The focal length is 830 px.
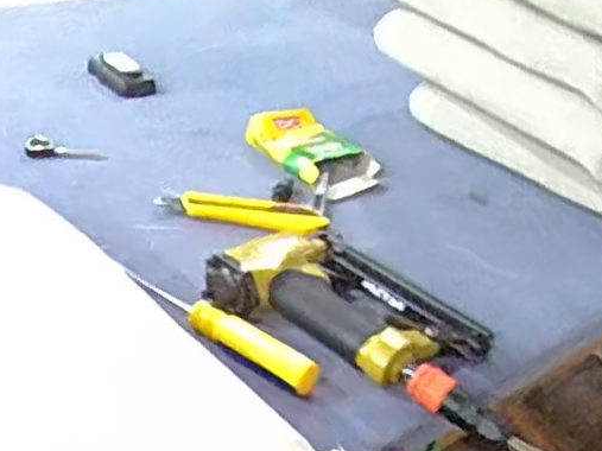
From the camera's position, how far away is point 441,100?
0.971 meters

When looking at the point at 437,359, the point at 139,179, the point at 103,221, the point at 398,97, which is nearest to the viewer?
the point at 437,359

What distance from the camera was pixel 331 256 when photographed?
2.341ft

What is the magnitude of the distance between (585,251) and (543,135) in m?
0.131

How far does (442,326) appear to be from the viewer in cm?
64.9

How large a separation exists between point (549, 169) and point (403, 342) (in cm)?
35.6

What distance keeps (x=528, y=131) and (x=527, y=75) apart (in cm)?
5.8

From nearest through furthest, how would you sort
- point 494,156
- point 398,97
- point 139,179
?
point 139,179, point 494,156, point 398,97

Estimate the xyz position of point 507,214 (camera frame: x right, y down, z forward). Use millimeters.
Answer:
(214, -12, 866)

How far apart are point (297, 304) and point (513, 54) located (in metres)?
0.420

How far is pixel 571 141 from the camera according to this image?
81.3cm

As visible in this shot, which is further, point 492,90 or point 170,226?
point 492,90

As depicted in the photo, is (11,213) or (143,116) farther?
(143,116)

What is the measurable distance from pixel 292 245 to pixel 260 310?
0.064 metres

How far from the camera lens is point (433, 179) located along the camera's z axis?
2.891 ft

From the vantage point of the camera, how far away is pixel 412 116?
3.363ft

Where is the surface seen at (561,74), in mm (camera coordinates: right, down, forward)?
(259, -151, 840)

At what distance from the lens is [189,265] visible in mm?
704

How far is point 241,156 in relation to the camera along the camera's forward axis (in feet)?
2.921

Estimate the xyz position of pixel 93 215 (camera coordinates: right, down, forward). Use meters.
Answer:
(-0.190, -0.009, 0.753)

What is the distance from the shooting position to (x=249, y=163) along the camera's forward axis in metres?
0.876

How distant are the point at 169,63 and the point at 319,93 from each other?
0.662 feet

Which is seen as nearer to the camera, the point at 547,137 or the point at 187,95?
the point at 547,137
